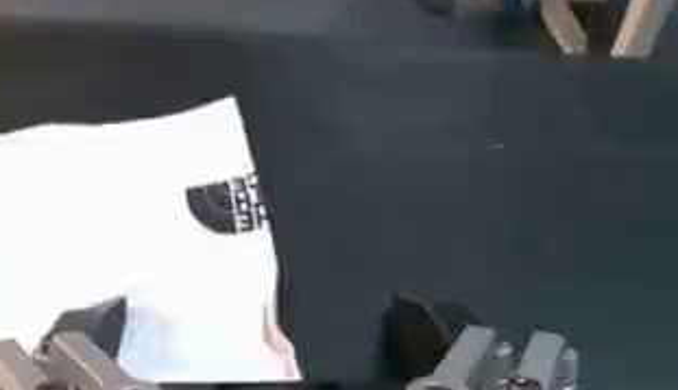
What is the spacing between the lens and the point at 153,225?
0.240m

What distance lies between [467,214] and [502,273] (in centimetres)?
2.7

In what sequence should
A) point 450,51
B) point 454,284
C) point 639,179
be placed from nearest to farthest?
point 454,284, point 639,179, point 450,51

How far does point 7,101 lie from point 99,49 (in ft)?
0.170

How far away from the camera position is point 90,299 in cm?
21.6

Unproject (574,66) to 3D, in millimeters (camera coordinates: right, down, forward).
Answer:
(105, -59, 336)

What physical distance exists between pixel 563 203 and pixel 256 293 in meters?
0.119

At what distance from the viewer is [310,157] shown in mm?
275

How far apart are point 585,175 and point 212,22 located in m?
1.679

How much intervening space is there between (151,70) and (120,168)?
0.064 meters

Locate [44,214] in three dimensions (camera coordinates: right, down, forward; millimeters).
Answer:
(-103, 7, 239)

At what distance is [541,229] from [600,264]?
0.021m

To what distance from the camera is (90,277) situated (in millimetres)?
222

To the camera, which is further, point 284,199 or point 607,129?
point 607,129

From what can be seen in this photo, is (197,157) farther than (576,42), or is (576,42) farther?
(576,42)

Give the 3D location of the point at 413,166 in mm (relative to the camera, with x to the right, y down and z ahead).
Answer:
(27, -11, 279)

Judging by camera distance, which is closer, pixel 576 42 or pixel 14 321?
pixel 14 321

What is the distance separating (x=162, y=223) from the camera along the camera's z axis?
24.1cm

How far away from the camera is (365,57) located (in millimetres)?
325

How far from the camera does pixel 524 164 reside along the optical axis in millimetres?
285

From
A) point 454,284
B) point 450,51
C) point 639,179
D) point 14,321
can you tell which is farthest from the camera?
point 450,51

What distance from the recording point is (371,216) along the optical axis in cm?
25.8

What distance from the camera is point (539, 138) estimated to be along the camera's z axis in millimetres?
298
